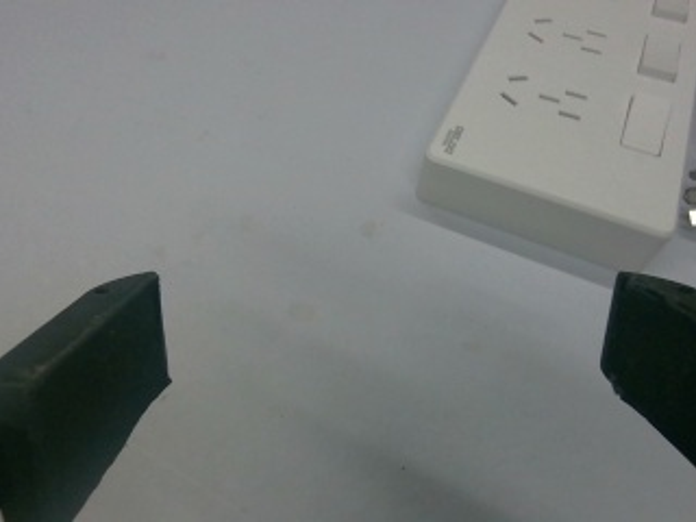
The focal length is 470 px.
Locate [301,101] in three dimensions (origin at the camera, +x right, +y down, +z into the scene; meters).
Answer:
(-0.022, -0.076, 0.223)

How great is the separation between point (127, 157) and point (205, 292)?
0.266 ft

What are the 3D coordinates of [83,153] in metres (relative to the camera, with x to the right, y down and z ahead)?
(-0.117, -0.048, 0.206)

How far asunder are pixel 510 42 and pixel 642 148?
73 millimetres

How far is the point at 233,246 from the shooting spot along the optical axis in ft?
0.589

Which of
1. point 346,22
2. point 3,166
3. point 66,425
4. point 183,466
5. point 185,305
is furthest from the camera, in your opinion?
point 346,22

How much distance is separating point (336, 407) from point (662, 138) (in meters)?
0.151

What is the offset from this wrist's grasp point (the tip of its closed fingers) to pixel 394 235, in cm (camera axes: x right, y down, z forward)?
(1.1, -1.6, 6.9)

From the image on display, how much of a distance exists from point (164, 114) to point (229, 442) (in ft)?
0.506

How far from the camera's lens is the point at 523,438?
142mm

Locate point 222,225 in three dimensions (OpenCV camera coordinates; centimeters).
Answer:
(-4.9, -1.4, 18.5)

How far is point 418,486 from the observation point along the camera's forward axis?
135 millimetres

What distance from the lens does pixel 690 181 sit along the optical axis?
19.4 cm

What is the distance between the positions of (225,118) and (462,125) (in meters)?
0.108

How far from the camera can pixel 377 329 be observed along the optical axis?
0.161m

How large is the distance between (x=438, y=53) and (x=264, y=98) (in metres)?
0.092

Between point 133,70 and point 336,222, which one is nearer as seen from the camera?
point 336,222

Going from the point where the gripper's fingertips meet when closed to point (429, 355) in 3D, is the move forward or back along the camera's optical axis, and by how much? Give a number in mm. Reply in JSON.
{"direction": "forward", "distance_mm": 44}

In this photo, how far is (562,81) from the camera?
7.51 inches

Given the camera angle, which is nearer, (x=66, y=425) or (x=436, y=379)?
(x=66, y=425)

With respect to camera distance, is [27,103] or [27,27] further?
[27,27]

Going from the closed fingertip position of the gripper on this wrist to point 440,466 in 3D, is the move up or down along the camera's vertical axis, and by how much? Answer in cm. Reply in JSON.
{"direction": "down", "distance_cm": 5.3}

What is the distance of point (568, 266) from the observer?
0.571 ft

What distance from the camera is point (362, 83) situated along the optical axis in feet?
0.752

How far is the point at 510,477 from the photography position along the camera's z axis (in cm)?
13.6

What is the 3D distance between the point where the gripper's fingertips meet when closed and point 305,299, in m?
0.059

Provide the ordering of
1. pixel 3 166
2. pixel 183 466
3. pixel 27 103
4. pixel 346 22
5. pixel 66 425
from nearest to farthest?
pixel 66 425
pixel 183 466
pixel 3 166
pixel 27 103
pixel 346 22
